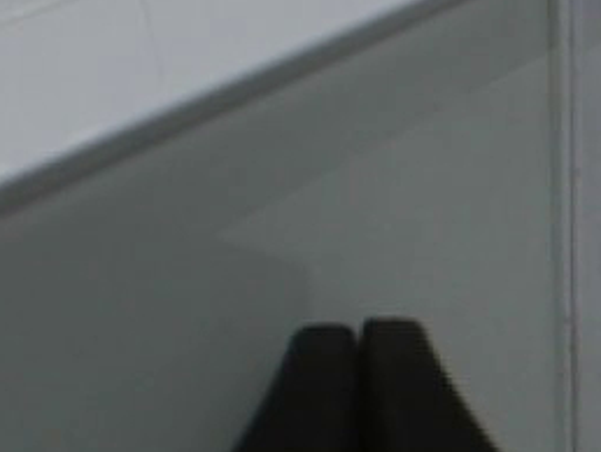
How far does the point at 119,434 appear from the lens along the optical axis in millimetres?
105

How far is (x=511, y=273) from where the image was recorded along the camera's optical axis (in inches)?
5.52

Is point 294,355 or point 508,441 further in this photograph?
point 508,441

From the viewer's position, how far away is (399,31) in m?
0.112

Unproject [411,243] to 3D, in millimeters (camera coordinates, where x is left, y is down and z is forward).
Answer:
(-12, 2, 125)

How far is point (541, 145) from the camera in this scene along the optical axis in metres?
0.135

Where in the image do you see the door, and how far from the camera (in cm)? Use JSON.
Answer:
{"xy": [80, 345], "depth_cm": 9.9}

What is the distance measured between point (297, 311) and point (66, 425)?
2.6 centimetres

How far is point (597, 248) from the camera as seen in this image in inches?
5.95

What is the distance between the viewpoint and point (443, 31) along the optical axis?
0.383ft

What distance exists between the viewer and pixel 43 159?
9.1 cm

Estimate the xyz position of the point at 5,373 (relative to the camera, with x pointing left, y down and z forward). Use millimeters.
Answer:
(24, 12, 95)

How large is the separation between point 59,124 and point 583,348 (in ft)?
0.292

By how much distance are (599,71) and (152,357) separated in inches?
2.65

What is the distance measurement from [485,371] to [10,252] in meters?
0.071

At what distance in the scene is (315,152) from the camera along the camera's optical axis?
0.110 meters

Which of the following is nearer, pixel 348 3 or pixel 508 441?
pixel 348 3
